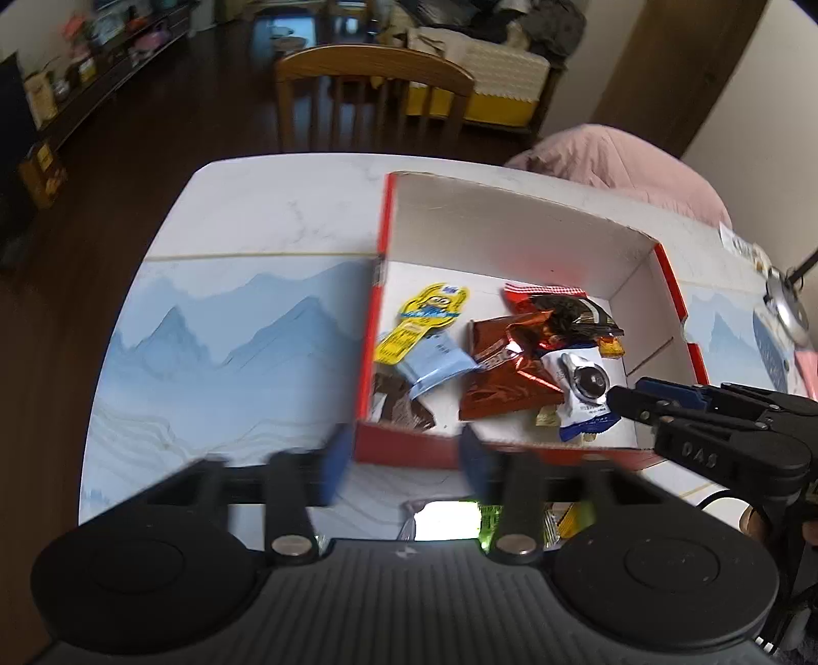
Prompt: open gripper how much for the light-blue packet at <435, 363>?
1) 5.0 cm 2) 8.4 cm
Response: 1

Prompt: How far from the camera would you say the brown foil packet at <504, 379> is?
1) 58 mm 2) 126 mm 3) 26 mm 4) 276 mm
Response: 4

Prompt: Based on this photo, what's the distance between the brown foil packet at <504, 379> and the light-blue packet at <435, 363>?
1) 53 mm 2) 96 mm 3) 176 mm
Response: 1

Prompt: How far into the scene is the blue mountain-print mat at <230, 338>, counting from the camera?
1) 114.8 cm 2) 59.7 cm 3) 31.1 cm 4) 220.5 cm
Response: 3

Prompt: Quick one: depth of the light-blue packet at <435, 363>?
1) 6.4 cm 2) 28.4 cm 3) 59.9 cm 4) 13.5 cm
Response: 2

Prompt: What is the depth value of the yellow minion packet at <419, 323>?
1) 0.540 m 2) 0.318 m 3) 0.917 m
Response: 2

